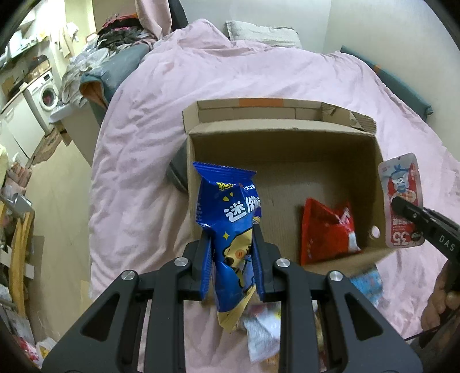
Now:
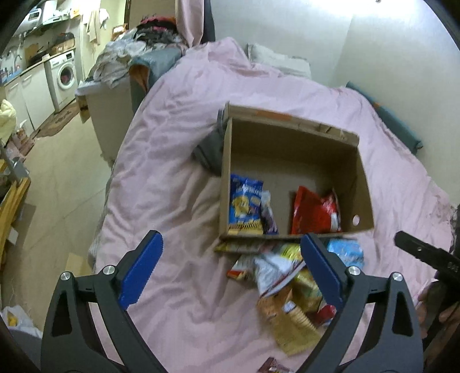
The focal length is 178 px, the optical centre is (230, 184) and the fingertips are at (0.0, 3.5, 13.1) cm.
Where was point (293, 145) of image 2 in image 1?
[288, 147]
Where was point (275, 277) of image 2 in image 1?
[267, 344]
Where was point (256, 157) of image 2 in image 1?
[243, 168]
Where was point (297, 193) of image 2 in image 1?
[305, 209]
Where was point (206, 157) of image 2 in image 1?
[181, 178]
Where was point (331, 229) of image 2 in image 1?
[349, 252]
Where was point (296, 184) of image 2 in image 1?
[301, 195]
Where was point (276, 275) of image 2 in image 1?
[269, 341]
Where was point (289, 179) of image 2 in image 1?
[291, 190]
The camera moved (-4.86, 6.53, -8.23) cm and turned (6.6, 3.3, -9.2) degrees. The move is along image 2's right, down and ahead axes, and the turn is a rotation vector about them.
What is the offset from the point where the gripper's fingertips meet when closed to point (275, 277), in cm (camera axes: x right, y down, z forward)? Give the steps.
In image 1: (267, 344)
Lens distortion: too large to triangulate
Estimated depth: about 18.0 cm
Right of the camera: about 5.2 cm
Down from the camera: about 10.8 cm
From the fingertips = (right, down, depth) - fingertips = (5.2, 10.8, 18.0) - (0.0, 3.5, 13.1) = (5.2, 7.3, 4.9) cm
Between the fingers? no
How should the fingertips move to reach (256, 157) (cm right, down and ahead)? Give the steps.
In image 1: (243, 168)
Lens distortion: small
With the camera's turn undone = (243, 168) rotated by (-6.6, -3.3, 9.2) degrees = (233, 190)
Disparity in y = 190 - 157 = 33 px
Pixels from centre = 190 - 184 = 6 px
Depth = (focal length * move down - pixels from centre * move ahead) / disparity = (178 * 6.53 - 6 * (-8.23)) / 33 = (1162.34 - (-49.38)) / 33 = 1211.72 / 33 = 36.7 cm
Right of the camera = (x - centre x) * depth / focal length = (256 - 230) * 36.7 / 178 = 5.4 cm
Down from the camera = (y - centre y) * depth / focal length = (157 - 184) * 36.7 / 178 = -5.6 cm
From the fingertips = (right, down, depth) - fingertips = (5.4, -5.6, 36.7) - (0.0, 3.5, 13.1) = (5.4, -9.1, 23.6) cm
Between the fingers? no
